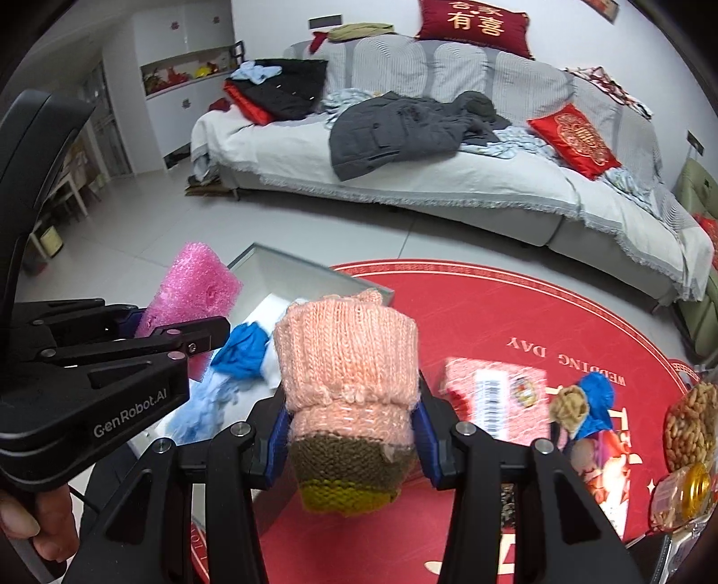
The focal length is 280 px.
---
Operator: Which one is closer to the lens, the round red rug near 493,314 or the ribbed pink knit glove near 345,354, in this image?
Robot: The ribbed pink knit glove
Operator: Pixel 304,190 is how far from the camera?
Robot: ~1156 mm
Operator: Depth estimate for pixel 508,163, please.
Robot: ~765 mm
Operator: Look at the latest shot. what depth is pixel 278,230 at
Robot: ~1254 mm
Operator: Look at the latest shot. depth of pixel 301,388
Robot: ~84 mm
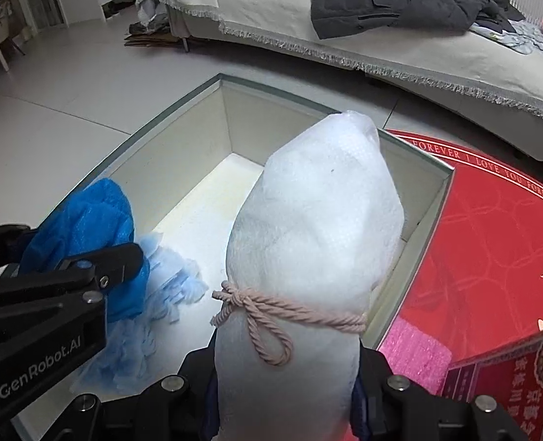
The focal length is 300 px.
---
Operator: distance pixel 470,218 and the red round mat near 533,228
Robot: ~100 mm
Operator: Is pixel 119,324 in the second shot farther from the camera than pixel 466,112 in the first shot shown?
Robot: Nope
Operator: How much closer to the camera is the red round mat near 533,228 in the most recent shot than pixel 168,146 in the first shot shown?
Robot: 1905 mm
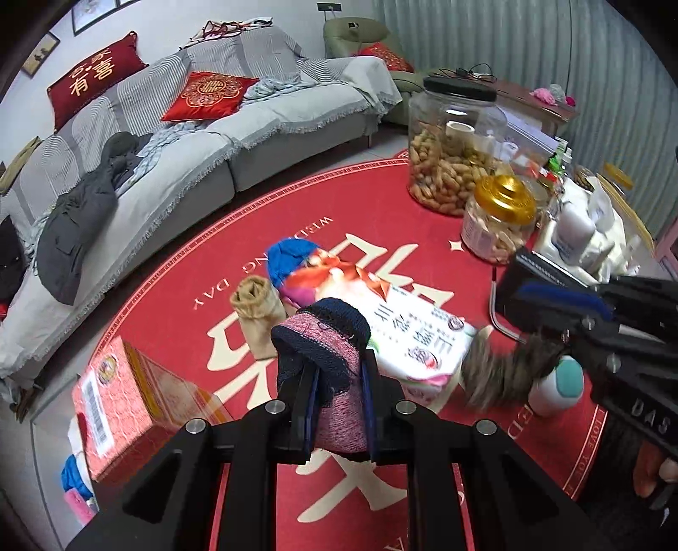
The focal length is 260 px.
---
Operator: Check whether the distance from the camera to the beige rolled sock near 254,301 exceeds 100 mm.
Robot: Yep
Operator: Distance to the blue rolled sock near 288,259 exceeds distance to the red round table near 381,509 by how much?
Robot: ~141 mm
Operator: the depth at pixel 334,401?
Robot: ~96 mm
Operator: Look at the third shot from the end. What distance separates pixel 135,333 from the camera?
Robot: ~114 mm
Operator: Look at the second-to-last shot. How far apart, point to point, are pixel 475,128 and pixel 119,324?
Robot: ~1298 mm
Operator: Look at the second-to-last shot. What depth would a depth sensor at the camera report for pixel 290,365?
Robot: ~73 mm
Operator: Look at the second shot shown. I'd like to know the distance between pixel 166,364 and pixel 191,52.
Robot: ~1554 mm
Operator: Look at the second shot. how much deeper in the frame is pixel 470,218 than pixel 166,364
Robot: ~68 mm
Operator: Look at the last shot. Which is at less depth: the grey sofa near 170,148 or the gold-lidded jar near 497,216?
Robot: The gold-lidded jar
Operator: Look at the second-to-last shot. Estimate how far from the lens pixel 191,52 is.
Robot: ~1353 mm
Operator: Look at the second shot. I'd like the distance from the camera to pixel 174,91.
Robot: ~1140 mm
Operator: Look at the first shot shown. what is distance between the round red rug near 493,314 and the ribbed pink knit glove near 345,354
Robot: ~355 mm
